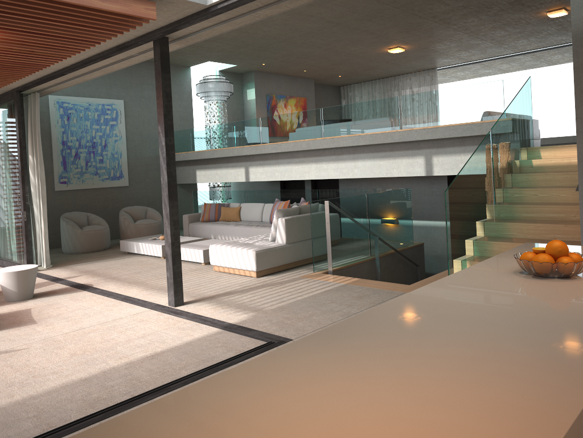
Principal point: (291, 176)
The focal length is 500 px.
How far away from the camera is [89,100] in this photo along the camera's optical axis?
11.4 metres

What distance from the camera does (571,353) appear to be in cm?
137

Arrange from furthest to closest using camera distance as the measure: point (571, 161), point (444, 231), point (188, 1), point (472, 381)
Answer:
point (444, 231) > point (571, 161) > point (188, 1) > point (472, 381)

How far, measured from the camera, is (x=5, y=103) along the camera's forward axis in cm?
838

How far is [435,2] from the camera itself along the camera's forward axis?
30.0 feet

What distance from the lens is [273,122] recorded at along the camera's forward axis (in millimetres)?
10341

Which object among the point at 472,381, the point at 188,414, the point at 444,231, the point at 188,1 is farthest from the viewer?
the point at 444,231

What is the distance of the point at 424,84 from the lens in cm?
1595

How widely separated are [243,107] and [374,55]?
13.4 ft

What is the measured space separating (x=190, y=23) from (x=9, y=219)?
225 inches

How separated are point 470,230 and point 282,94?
34.2 feet

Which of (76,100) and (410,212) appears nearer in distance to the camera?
(410,212)

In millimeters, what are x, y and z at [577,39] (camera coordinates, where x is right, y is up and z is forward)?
(2296, 1105, 4046)

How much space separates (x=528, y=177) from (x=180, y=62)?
362 inches

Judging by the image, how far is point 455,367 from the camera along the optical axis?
52.0 inches

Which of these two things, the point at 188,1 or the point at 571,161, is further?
the point at 571,161

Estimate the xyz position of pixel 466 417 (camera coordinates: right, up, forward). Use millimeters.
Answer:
(368, -508, 1062)

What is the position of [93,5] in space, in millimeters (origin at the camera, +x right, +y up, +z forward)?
(-1515, 1305, 3852)

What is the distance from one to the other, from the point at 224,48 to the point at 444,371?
11154mm

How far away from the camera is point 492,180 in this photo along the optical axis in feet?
20.1

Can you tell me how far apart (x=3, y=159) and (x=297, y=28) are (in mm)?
6023

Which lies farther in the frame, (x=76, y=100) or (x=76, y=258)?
(x=76, y=100)

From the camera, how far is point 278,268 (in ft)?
23.1
